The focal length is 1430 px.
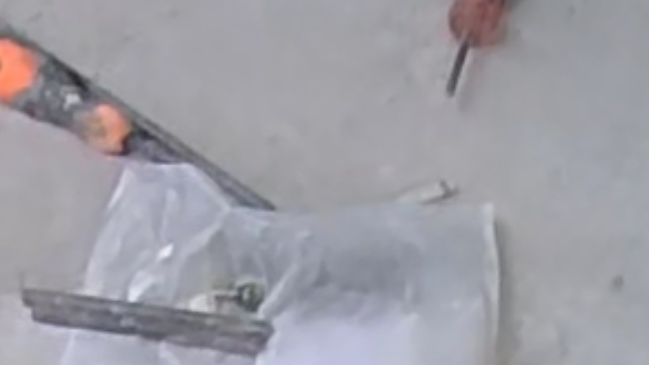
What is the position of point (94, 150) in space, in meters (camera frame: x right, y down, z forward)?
(-0.121, -0.017, 0.763)

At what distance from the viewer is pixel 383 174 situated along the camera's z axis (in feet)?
2.508

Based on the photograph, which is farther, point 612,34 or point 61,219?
point 612,34

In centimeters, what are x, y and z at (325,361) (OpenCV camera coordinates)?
(0.1, 8.2, 65.9)

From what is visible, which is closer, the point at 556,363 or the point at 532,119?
the point at 556,363

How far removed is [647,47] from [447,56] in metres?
0.118

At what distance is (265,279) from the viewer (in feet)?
2.252

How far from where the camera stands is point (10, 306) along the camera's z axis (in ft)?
2.288

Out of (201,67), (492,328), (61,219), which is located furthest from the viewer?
(201,67)

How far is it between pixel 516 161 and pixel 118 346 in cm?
23.3

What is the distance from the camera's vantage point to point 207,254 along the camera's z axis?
695mm

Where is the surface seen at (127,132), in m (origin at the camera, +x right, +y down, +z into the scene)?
(-0.103, -0.026, 0.756)

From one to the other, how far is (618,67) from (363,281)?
226mm

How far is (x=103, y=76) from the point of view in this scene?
2.650ft

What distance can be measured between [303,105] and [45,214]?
15.4 cm

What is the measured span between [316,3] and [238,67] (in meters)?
0.081

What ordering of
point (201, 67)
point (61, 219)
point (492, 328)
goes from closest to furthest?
point (492, 328)
point (61, 219)
point (201, 67)

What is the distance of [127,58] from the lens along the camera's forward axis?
0.806 m

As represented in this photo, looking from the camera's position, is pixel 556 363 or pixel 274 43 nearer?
pixel 556 363

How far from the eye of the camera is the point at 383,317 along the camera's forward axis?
0.672 m

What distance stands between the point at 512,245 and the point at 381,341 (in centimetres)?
9.1

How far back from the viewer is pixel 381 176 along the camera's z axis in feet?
2.503

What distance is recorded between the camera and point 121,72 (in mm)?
806
